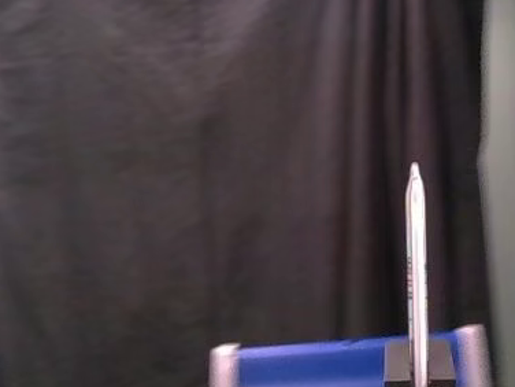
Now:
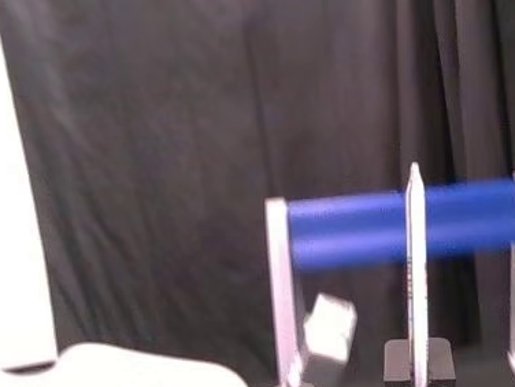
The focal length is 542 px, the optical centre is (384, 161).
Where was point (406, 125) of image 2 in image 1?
[355, 238]
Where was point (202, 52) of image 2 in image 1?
[155, 146]
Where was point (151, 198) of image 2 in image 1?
[83, 290]
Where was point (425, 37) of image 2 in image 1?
[379, 155]
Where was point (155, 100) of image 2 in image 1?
[100, 190]
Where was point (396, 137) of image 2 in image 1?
[344, 247]
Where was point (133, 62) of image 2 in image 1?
[81, 149]
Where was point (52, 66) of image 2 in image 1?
out of view
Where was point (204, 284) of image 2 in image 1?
[131, 386]
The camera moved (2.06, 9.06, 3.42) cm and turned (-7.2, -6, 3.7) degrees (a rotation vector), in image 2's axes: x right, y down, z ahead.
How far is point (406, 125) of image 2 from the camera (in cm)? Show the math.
Match in image 1: (355, 238)
Lens distortion: small
Without the rotation = (355, 238) rotated by (7.2, 6, -3.7) degrees = (415, 169)
Shift in y = 169 − 125 = 44 px
Pixels from centre = 169 − 161 = 8 px
Depth = (focal length × move down − pixels from centre × move ahead) ÷ shift = (542 × 9.06 − 8 × 3.42) ÷ 44 = (4910.52 − 27.36) ÷ 44 = 4883.16 ÷ 44 = 111.0 cm
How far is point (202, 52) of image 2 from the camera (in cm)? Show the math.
Match in image 1: (155, 146)
Lens distortion: small
Without the rotation = (155, 146) rotated by (7.2, 6, -3.7) degrees = (215, 92)
Shift in y = 92 − 52 = 40 px
Pixels from centre = 92 − 161 = -69 px
Depth = (focal length × move down − pixels from centre × move ahead) ÷ shift = (542 × 9.06 − (-69) × 3.42) ÷ 40 = (4910.52 − (-235.98)) ÷ 40 = 5146.5 ÷ 40 = 128.7 cm
